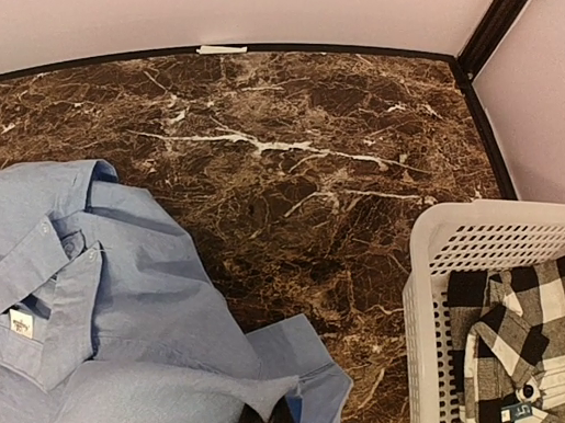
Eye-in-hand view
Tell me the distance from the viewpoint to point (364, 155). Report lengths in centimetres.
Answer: 39.5
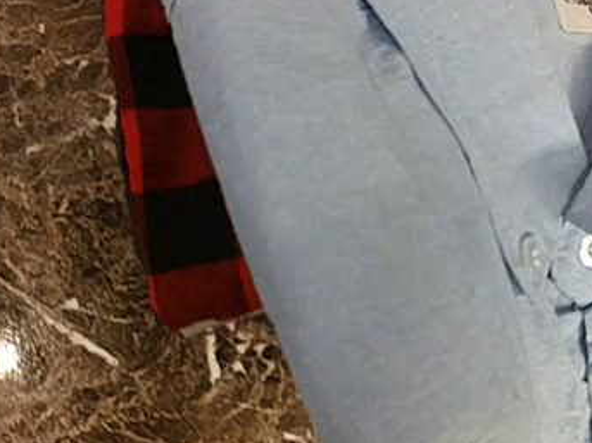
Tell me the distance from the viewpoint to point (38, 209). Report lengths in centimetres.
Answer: 32.1
